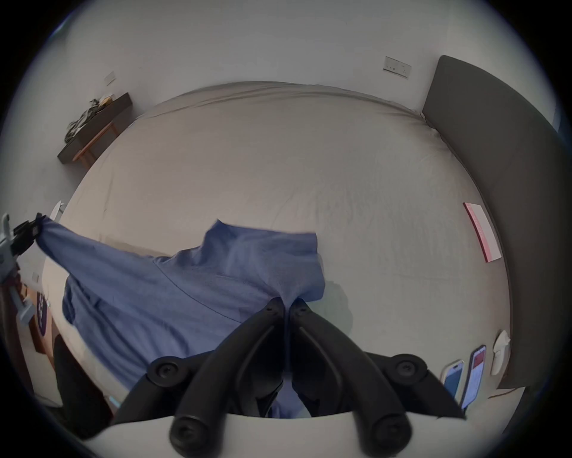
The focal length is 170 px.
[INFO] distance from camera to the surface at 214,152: 40.9 cm
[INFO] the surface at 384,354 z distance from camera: 18.8 cm
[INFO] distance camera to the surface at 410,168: 39.1 cm
